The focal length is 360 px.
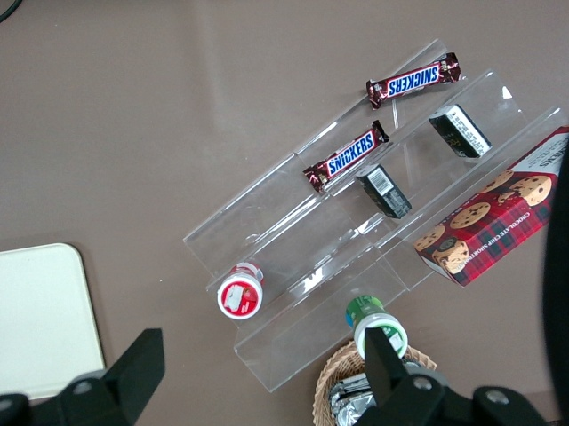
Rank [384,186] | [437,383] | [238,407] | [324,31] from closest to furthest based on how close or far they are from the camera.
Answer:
[437,383], [384,186], [324,31], [238,407]

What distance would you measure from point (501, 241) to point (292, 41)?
41.8 cm

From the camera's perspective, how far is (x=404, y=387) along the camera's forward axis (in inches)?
3.83

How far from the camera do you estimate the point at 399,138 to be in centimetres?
53.8

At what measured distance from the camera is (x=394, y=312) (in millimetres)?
602

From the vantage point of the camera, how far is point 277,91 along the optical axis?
568 mm

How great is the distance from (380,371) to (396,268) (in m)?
0.37

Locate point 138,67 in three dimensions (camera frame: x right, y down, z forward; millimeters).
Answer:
(-239, -227, 559)

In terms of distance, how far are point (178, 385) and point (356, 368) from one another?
1.007 ft

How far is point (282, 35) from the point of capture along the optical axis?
56.0 cm

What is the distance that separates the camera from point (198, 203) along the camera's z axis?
22.78 inches

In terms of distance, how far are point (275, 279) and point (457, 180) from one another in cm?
32.9

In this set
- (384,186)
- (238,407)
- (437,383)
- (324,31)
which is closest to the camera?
(437,383)

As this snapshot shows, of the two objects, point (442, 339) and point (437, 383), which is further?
point (442, 339)

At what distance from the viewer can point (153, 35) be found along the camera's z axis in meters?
0.56

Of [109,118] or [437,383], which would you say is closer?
[437,383]

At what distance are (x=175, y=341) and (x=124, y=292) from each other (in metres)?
0.12

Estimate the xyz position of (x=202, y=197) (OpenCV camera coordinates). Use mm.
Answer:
(-144, -21, 578)

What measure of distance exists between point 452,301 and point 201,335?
1.412 ft

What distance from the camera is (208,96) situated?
1.859 feet

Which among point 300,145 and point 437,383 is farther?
point 300,145

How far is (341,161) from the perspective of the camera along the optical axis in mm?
499

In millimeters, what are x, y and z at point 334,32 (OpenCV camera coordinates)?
(71, -283, 562)
